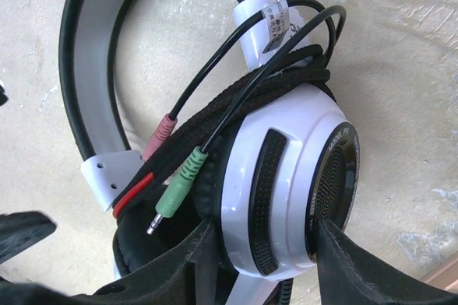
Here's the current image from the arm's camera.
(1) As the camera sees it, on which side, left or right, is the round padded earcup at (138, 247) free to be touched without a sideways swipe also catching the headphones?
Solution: left
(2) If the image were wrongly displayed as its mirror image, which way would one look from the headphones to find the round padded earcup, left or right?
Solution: right
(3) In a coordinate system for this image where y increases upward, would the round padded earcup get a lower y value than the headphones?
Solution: yes
